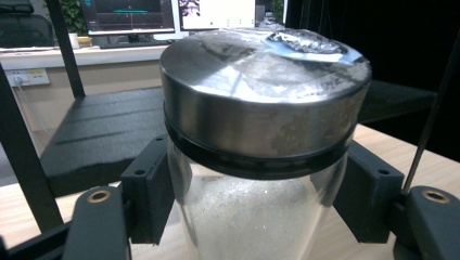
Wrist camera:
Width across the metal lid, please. Looks like 2.0 inches.
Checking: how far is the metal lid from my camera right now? 2.2 inches, roughly.
